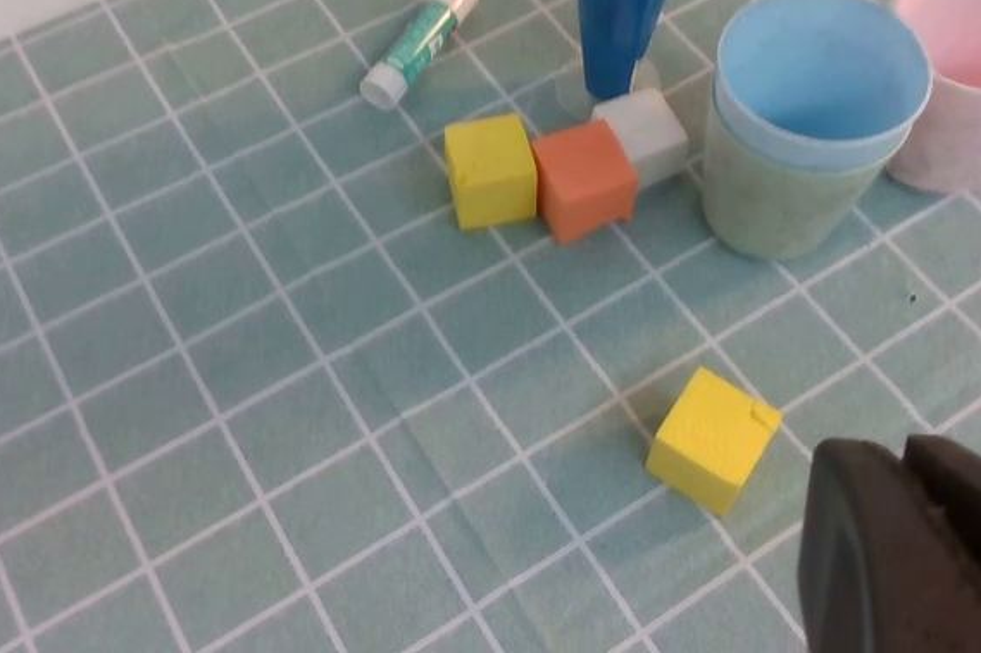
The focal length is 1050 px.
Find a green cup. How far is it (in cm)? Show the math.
Pixel: (780, 195)
Edges: (704, 172), (846, 212)
Apparent size = √((846 - 704)² + (212 - 172)²) = 148 px
Real size ≈ 5.9 cm
Depth = focal length · real size / apparent size = 1050 · 5.9 / 148 = 41.9 cm
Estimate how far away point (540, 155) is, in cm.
44.9
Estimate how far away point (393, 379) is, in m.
0.44
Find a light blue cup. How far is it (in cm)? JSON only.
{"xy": [823, 68], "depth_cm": 42.9}
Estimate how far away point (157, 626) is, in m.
0.39
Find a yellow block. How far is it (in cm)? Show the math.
Pixel: (714, 440)
Edges: (680, 492), (741, 390)
Apparent size = √((741 - 680)² + (492 - 390)²) = 119 px
Real size ≈ 4.6 cm
Depth = focal length · real size / apparent size = 1050 · 4.6 / 119 = 40.6 cm
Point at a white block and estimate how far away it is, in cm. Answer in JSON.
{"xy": [645, 135], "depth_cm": 46.3}
